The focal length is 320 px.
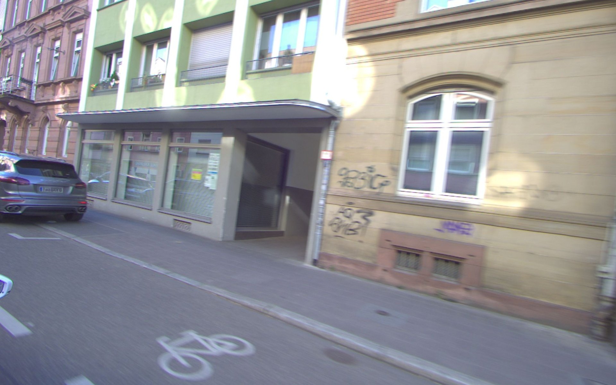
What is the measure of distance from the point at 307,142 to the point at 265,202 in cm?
477

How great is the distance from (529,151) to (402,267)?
9.65 feet

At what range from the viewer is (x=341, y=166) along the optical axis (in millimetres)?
7076

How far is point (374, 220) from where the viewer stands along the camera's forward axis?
21.4 feet

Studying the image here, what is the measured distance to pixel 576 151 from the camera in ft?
16.4

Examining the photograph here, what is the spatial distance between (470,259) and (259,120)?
583 cm

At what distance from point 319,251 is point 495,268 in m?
3.44

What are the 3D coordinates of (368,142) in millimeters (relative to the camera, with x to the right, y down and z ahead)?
(1271, -1208, 6783)

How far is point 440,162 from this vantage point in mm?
6327

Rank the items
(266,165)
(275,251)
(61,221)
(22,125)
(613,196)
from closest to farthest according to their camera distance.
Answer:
(613,196)
(275,251)
(61,221)
(266,165)
(22,125)

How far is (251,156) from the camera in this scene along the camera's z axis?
568 inches

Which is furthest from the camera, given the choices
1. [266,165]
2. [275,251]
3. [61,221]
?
[266,165]

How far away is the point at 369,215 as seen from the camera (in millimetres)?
6609

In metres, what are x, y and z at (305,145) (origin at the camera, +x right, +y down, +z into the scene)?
(-0.15, -2.03, 11.95)

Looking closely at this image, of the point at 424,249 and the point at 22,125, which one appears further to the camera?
the point at 22,125

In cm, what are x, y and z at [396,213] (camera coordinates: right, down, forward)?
(174, 24, 633)

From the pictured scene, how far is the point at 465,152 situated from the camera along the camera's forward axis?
645 centimetres

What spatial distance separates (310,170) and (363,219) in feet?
19.7

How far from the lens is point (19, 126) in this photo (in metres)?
17.1

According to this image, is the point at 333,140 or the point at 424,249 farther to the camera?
the point at 333,140

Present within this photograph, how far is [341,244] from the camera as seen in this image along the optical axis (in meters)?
6.87

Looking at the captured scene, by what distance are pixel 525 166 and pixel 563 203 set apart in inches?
30.8

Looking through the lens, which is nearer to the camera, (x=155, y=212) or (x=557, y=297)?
(x=557, y=297)
